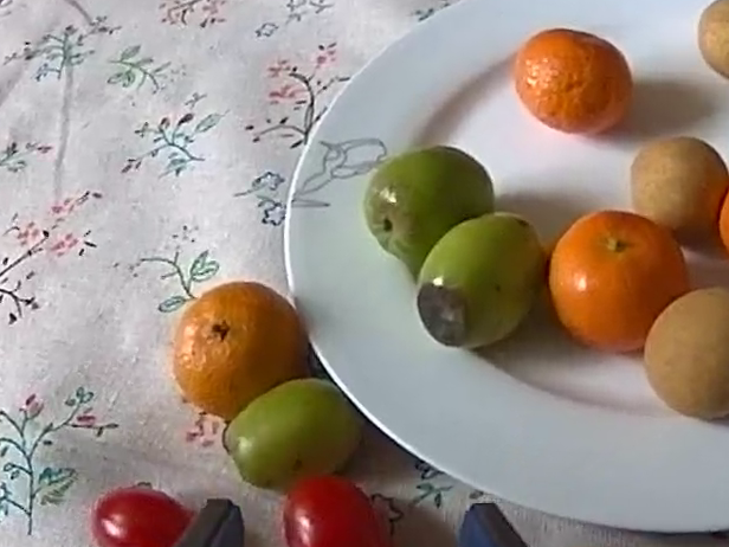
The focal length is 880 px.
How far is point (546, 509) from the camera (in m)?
0.172
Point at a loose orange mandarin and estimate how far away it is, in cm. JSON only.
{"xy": [238, 348], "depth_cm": 20.8}
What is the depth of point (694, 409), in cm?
17.4
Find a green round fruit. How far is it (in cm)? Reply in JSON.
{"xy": [291, 431], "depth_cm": 19.5}
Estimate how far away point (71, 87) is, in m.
0.355
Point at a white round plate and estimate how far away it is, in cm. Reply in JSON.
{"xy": [597, 478], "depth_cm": 17.5}
